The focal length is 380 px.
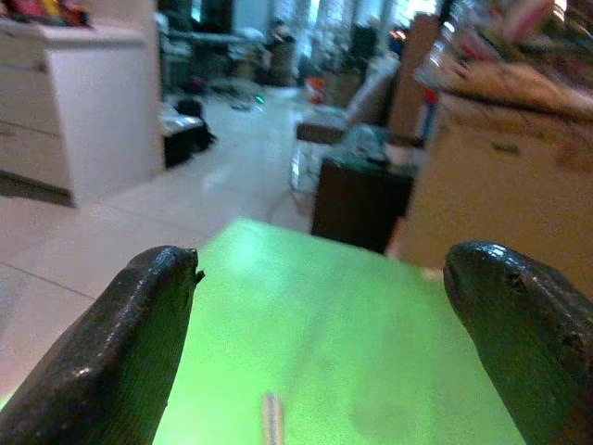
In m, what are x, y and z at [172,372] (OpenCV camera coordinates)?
(-0.028, 0.034, 0.085)

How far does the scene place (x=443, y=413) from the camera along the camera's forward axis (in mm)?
364

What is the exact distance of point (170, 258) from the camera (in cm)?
8.7

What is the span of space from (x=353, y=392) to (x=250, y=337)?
0.121 meters

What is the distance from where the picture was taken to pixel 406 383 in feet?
1.278

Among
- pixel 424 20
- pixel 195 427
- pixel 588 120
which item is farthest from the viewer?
pixel 424 20

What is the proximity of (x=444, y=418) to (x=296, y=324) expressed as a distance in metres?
0.177

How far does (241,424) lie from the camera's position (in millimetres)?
322

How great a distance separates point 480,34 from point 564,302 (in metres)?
0.605

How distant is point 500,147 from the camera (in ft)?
1.701

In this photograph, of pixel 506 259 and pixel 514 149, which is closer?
pixel 506 259

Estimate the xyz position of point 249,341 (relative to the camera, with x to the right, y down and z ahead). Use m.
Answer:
(-0.049, 0.129, 0.407)

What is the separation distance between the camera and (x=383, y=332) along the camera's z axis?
452 millimetres

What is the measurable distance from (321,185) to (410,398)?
66.3 centimetres

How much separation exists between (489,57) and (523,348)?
58.4cm

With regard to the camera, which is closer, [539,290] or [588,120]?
[539,290]

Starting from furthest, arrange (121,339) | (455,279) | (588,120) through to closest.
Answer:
1. (588,120)
2. (455,279)
3. (121,339)

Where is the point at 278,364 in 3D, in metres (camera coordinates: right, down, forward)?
(-0.017, 0.146, 0.386)

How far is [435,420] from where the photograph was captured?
357 mm

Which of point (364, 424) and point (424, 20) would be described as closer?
point (364, 424)

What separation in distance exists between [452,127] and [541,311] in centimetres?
51.0

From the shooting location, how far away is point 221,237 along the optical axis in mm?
577

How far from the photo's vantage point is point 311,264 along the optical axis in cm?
54.9
